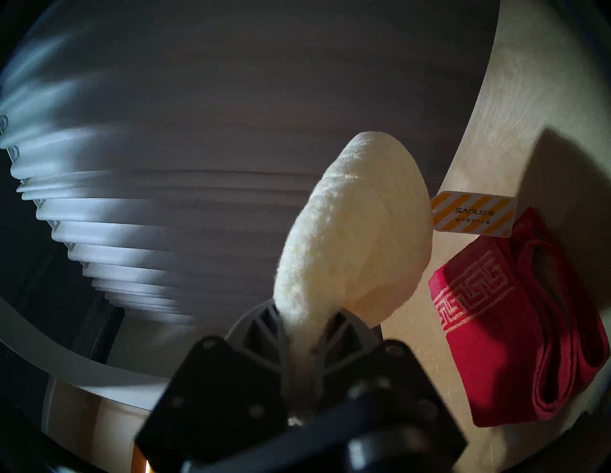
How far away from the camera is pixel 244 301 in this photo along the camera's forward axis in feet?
5.88

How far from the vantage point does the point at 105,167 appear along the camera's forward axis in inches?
38.76

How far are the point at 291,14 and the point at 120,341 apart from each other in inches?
115.13

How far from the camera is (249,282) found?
5.209 feet

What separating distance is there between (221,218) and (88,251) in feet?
4.01

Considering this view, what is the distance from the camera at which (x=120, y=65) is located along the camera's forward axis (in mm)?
674

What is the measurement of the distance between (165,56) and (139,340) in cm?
251.0

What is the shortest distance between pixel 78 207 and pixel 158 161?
74.4cm

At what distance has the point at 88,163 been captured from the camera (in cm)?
97.0

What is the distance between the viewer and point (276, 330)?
0.300 feet

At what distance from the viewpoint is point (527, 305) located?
16.0 centimetres

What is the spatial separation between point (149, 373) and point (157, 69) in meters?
2.43

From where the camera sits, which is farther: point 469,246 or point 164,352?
point 164,352

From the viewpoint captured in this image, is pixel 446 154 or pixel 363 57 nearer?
pixel 363 57

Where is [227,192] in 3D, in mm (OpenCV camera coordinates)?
(-348, -198, 1063)

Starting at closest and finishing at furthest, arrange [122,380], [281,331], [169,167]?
[281,331] < [169,167] < [122,380]

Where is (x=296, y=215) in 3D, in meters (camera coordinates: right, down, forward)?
(-0.029, -0.097, 1.142)

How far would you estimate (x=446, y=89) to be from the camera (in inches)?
28.49

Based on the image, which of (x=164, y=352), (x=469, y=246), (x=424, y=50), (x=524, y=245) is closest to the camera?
(x=524, y=245)

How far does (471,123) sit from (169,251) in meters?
1.56

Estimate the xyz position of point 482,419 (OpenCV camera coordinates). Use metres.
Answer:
(0.190, 0.196, 0.187)

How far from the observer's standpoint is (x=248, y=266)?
1.45m

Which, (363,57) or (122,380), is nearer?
(363,57)
